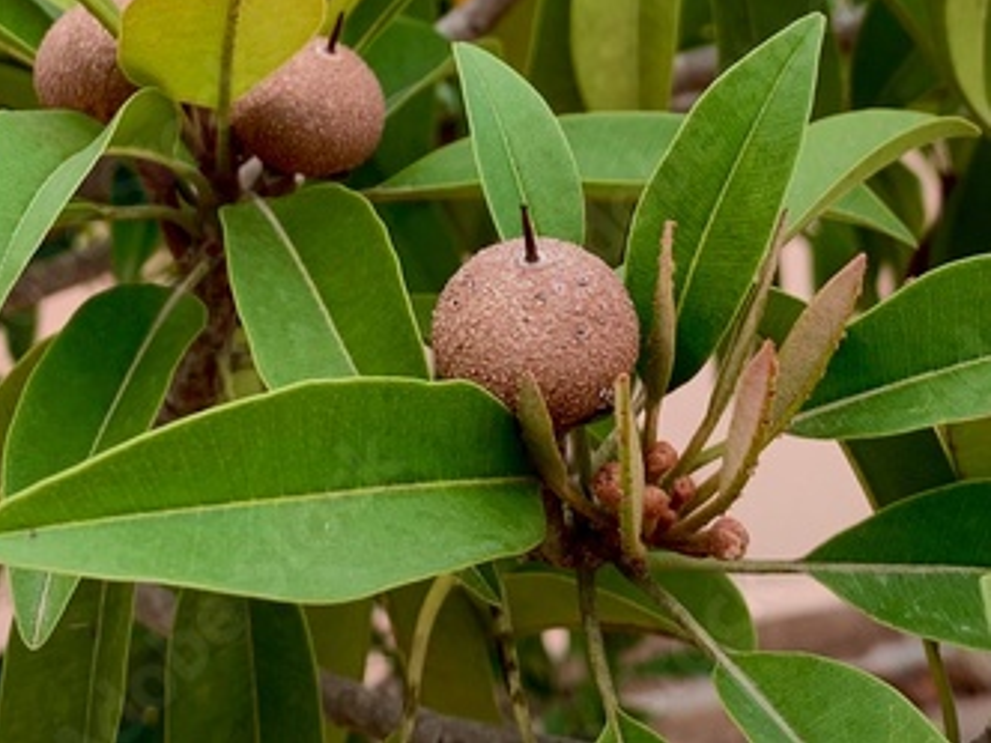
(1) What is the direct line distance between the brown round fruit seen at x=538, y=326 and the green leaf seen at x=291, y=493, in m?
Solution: Approximately 0.063 m
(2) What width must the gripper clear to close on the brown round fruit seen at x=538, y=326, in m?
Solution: Approximately 0.039 m
